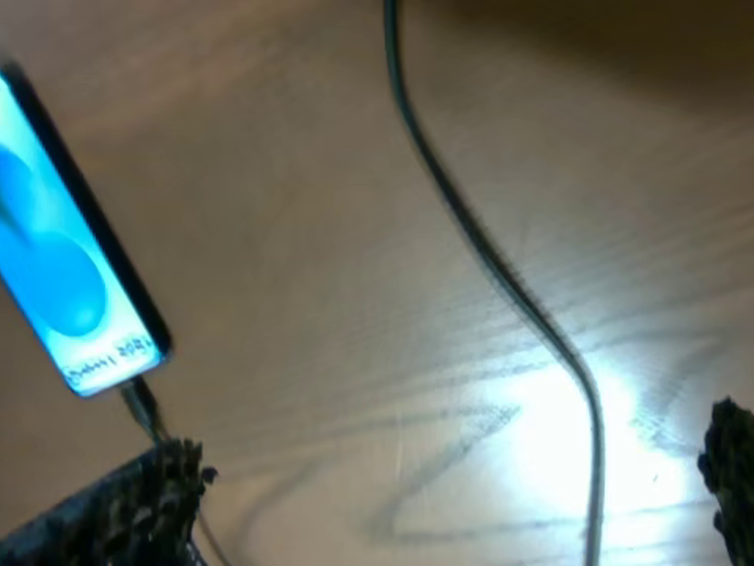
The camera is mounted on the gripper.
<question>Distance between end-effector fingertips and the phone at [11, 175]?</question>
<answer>Close to 10.7 inches.</answer>
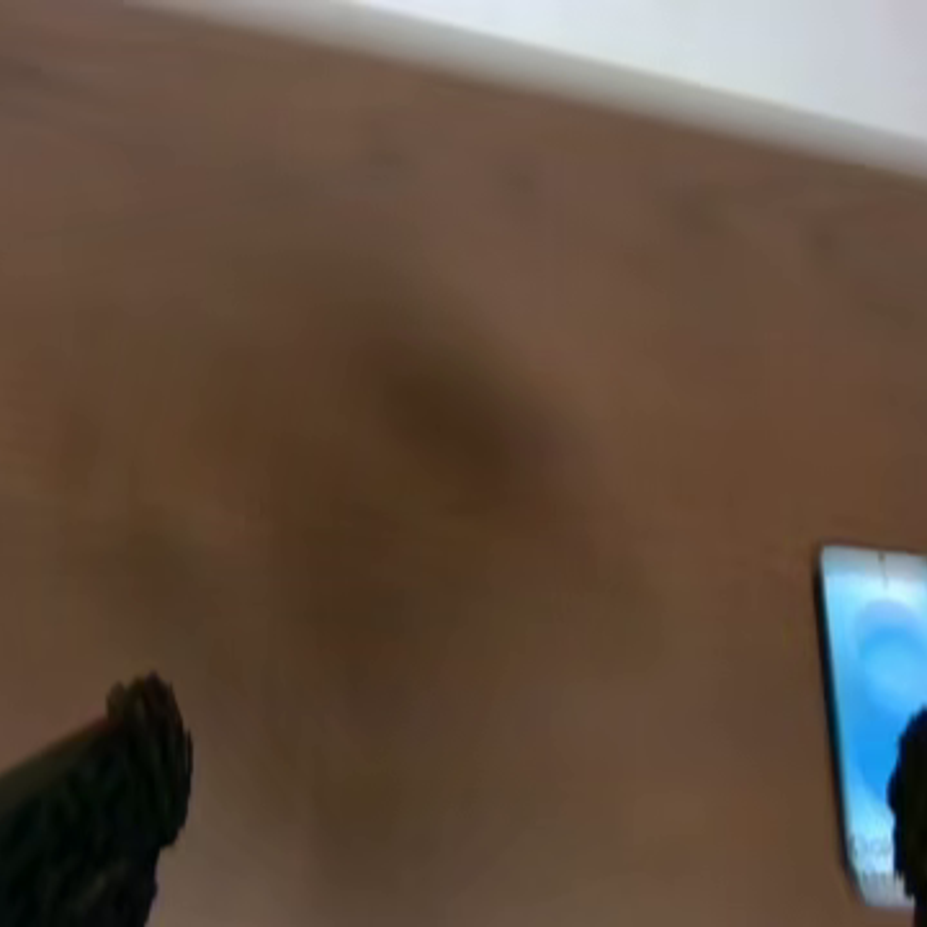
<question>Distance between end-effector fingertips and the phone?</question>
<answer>Close to 15.0 inches.</answer>
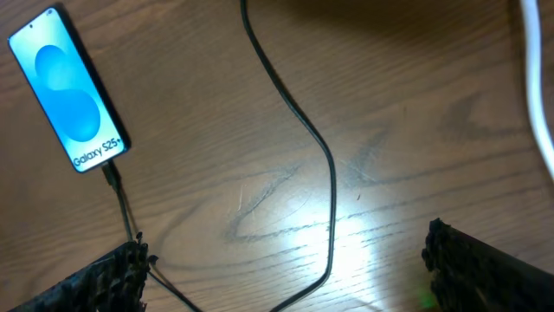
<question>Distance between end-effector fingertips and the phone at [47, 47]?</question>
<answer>Close to 13.0 inches.</answer>
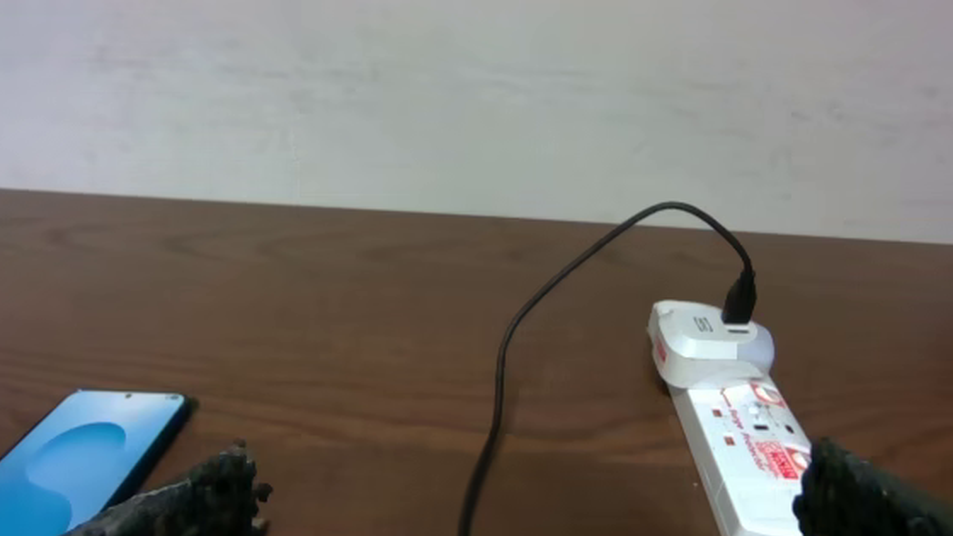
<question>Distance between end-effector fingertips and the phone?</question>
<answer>Close to 12.3 inches.</answer>
